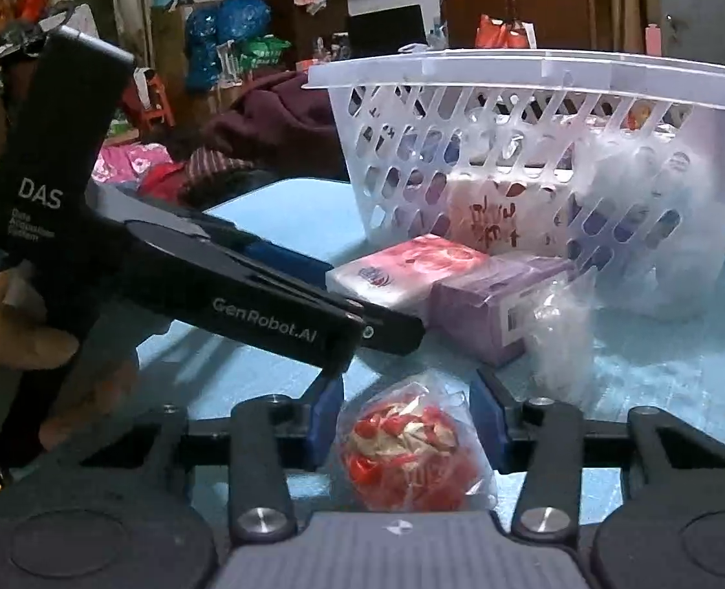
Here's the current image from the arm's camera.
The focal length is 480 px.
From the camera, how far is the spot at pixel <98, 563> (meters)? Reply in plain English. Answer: It's 0.046m away.
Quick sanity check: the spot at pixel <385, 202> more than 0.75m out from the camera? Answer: no
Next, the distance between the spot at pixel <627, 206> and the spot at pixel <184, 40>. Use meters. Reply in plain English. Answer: Close to 3.733m.
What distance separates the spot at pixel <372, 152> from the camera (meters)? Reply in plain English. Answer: It's 0.293m away.
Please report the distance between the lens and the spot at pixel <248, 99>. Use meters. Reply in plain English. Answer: Maybe 1.162m.
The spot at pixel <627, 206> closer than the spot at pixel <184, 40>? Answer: yes
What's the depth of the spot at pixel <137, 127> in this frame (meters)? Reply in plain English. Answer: Looks like 2.984m.
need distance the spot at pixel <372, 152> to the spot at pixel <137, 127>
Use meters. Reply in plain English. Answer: About 3.306m, straight-line.
